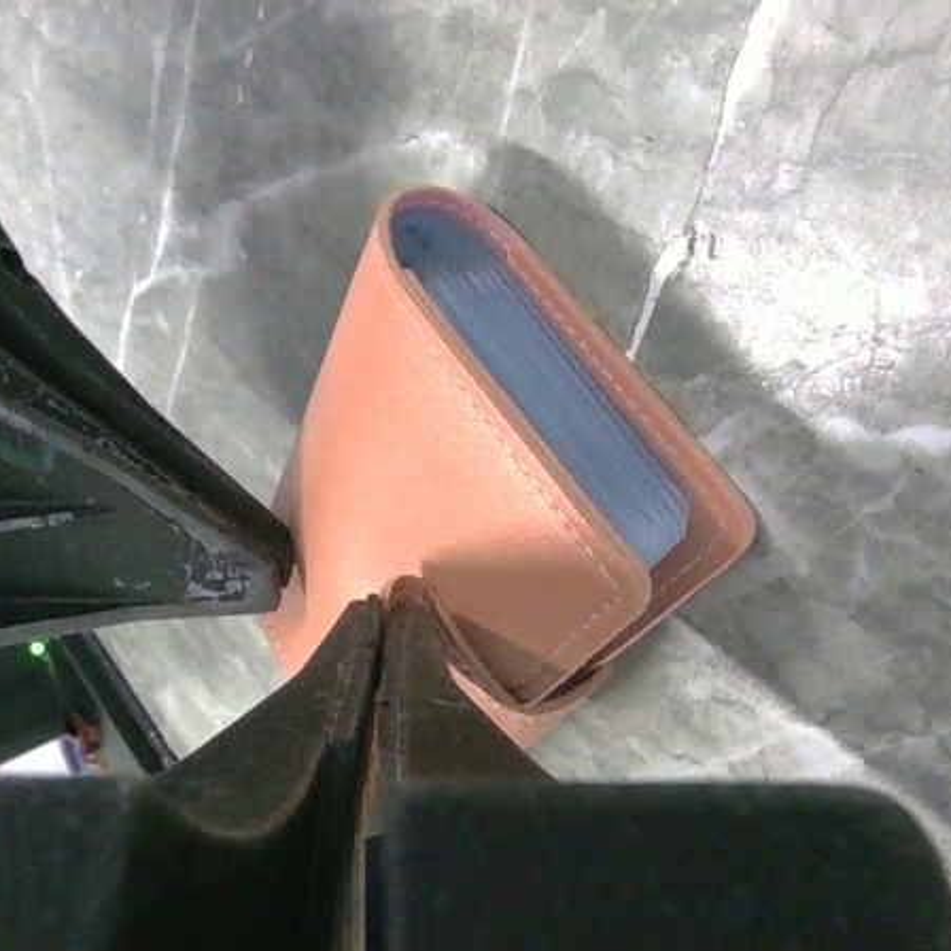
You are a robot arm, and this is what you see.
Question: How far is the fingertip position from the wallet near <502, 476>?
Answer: About 3 cm from the wallet near <502, 476>.

